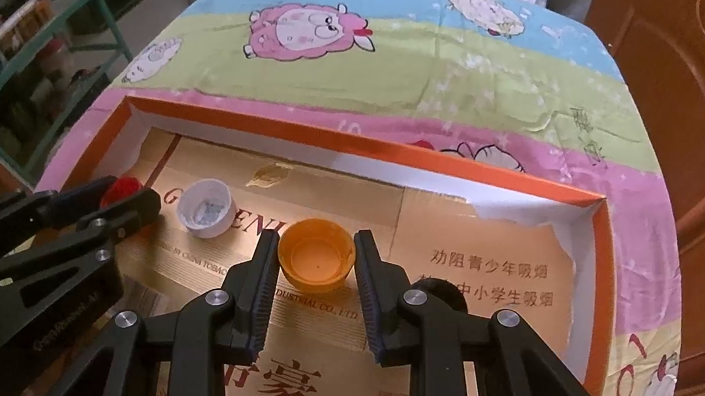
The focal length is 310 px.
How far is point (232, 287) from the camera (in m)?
0.086
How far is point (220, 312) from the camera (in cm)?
7.2
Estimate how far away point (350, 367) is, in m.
0.107
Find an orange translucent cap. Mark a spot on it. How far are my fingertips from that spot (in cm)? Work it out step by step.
Where the fingertips would meet: pixel (322, 243), depth ~ 12.9 cm
Orange translucent cap: pixel (317, 260), depth ~ 12.1 cm
Forward = object depth - fingertip depth = 12.1 - 12.9 = -0.8 cm
Right of the fingertips ~ -0.2 cm
Down from the fingertips ~ 0.5 cm
Total distance = sqrt(forward**2 + right**2 + down**2) = sqrt((-0.8)**2 + (-0.2)**2 + 0.5**2) = 1.0 cm
